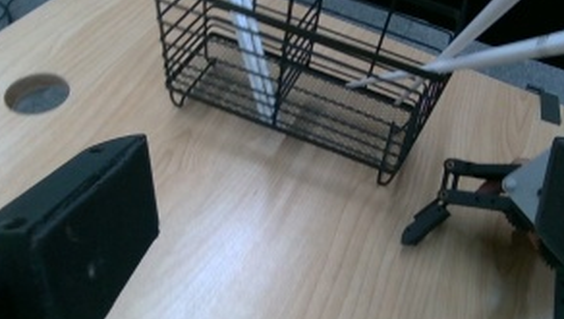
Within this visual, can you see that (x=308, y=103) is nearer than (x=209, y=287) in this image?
No

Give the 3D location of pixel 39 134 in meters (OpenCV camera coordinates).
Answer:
(-0.193, -0.020, 0.354)

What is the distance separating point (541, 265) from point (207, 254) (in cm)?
26.0

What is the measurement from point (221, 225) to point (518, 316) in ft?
0.75

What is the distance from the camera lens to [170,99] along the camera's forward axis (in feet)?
1.25

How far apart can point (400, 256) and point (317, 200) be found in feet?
0.26

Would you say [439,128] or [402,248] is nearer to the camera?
[402,248]

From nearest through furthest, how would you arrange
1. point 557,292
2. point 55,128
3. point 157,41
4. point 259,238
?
point 557,292 → point 259,238 → point 55,128 → point 157,41

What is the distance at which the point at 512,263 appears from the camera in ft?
1.03

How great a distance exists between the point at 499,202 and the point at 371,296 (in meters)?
0.11

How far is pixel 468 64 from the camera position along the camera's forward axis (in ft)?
0.71

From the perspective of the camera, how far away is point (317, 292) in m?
0.29

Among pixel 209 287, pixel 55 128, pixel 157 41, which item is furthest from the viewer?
pixel 157 41

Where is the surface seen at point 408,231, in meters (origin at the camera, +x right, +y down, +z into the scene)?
(0.093, 0.053, 0.301)

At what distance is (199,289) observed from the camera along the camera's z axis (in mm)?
288

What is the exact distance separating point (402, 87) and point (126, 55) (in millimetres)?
273

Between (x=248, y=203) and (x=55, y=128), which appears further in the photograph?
(x=55, y=128)

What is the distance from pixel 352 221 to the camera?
32.7 centimetres

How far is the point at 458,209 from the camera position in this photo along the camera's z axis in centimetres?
34.1

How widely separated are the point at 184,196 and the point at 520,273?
0.877ft

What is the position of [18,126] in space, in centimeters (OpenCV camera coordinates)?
(-21.1, -2.7, 35.7)

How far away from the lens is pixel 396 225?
1.075 feet

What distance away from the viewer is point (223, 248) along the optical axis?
0.31 m
